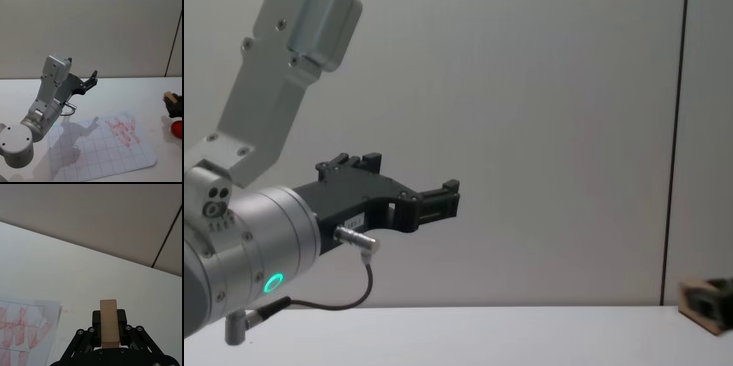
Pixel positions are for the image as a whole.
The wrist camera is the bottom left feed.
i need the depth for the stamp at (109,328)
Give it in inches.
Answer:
5.9 in
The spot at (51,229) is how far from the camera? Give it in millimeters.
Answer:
452 mm
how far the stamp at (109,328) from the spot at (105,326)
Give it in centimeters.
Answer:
0.5 cm
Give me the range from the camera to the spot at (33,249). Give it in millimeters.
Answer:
380 mm
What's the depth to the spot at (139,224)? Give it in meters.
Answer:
0.361 m
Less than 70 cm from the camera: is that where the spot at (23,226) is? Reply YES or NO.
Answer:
YES
